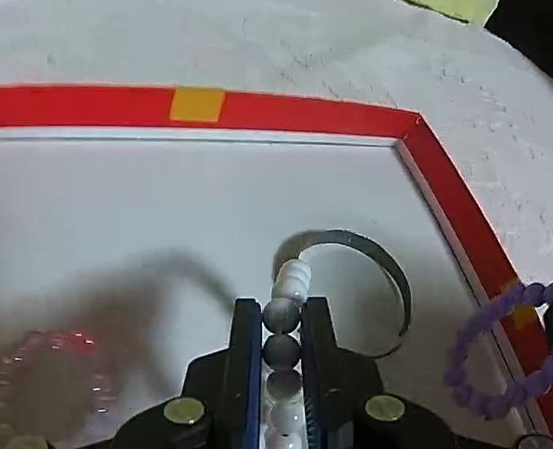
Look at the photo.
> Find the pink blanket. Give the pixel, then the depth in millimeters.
Pink blanket not found.
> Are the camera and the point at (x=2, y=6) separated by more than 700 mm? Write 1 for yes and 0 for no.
0
